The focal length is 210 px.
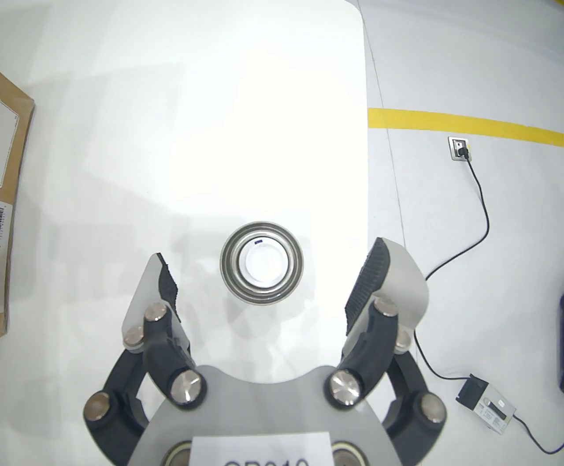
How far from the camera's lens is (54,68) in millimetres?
207

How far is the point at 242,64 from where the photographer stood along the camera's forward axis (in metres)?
0.233

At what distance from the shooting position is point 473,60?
1093 mm

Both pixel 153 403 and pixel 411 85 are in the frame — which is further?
pixel 411 85

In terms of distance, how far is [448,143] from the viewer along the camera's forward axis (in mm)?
996

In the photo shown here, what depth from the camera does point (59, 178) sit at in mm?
196

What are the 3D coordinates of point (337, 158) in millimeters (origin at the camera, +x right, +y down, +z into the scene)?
(66, -81, 228)

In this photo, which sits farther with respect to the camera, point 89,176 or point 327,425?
point 89,176

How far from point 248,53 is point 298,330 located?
1.001ft

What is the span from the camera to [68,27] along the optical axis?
0.701ft

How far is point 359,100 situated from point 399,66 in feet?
3.851

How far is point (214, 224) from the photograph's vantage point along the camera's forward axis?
20.8 centimetres

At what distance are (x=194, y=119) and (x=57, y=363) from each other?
10.34 inches

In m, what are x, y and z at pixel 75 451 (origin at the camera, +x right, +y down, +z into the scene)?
(-0.183, 0.197, 0.174)

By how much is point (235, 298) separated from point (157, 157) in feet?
0.517

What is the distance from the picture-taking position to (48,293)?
0.608 ft

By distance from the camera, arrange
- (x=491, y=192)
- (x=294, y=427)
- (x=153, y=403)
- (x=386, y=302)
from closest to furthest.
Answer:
(x=294, y=427), (x=386, y=302), (x=153, y=403), (x=491, y=192)

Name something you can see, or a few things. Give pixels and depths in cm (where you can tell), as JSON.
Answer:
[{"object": "desk", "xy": [220, 133], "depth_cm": 22.0}, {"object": "round tin", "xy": [261, 263]}]
